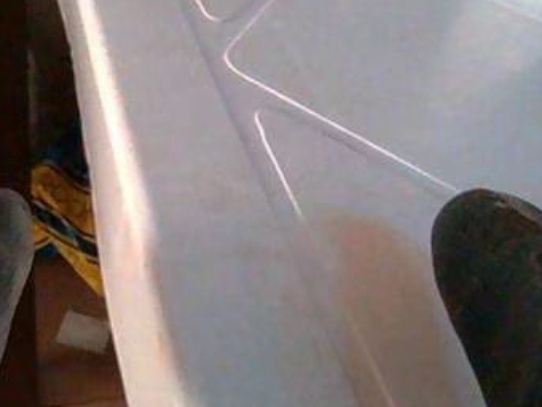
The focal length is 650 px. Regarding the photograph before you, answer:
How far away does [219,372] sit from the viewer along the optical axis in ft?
0.350

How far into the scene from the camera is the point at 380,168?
15.5cm

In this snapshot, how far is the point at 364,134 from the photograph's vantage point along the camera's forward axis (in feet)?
0.537

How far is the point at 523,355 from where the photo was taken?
0.081m

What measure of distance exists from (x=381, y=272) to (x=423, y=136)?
0.170 ft

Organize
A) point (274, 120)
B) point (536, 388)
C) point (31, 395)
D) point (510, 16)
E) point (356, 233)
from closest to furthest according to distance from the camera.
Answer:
point (536, 388)
point (356, 233)
point (274, 120)
point (510, 16)
point (31, 395)

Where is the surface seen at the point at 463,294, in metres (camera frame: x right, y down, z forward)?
(0.027, 0.013, 0.096)

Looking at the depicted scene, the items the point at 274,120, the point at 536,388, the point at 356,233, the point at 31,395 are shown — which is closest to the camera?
the point at 536,388

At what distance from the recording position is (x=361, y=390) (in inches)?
4.35

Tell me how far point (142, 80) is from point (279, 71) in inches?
1.49

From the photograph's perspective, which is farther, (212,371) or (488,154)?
(488,154)

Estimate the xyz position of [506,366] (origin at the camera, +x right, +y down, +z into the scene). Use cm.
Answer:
(2.9, 2.0, 8.4)

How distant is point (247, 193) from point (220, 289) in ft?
0.088

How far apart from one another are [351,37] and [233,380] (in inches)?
4.82

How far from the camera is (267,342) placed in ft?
0.370

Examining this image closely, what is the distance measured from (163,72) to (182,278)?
0.066 meters

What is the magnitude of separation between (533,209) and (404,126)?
0.247 ft

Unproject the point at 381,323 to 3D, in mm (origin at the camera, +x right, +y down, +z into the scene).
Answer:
(20, 22, 122)

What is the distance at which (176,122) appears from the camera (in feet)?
0.495

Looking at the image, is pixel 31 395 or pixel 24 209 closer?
pixel 24 209

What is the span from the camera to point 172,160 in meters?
0.142

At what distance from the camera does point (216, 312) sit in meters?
0.115

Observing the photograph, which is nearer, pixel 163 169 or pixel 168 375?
pixel 168 375
